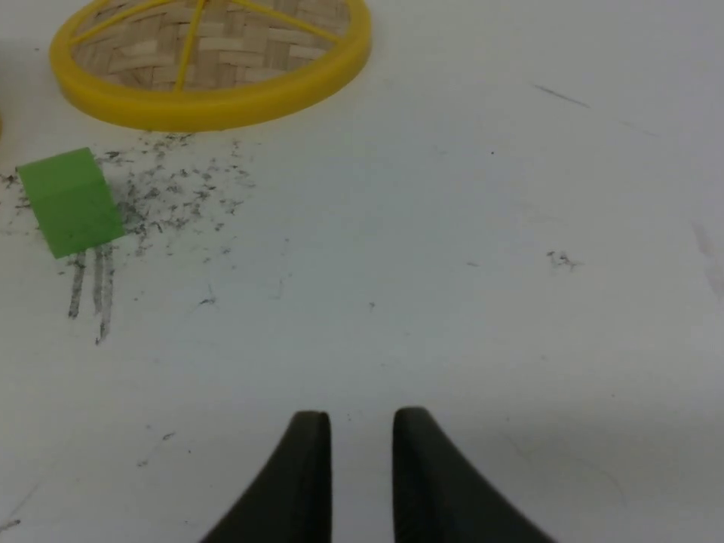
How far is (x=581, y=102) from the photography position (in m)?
0.373

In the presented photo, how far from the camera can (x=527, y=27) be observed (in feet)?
1.441

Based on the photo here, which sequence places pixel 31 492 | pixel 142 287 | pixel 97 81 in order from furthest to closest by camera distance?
pixel 97 81
pixel 142 287
pixel 31 492

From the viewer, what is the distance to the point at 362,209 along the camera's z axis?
0.315 m

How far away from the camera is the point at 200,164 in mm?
346

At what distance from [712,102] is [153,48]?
11.98 inches

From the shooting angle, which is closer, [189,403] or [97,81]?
[189,403]

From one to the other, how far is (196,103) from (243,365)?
0.164m

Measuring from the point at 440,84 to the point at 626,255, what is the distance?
157mm

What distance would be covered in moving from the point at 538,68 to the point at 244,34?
16.9 centimetres

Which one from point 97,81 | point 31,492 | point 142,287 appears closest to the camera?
point 31,492

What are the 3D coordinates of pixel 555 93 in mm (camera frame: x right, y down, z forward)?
(104, -96, 382)

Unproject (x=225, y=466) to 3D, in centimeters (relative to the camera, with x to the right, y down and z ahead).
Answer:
(-4.5, 6.5, 22.4)

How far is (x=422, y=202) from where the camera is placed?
0.317 m

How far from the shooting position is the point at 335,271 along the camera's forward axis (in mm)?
287

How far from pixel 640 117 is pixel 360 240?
168 mm

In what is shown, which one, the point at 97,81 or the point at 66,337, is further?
the point at 97,81

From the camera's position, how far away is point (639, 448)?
22.6 centimetres

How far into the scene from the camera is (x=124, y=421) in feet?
0.776

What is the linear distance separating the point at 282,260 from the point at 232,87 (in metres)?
0.123

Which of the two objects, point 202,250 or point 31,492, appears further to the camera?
point 202,250

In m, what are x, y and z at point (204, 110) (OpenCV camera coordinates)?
(-0.082, -0.084, 0.354)

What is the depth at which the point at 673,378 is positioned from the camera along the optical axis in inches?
9.66
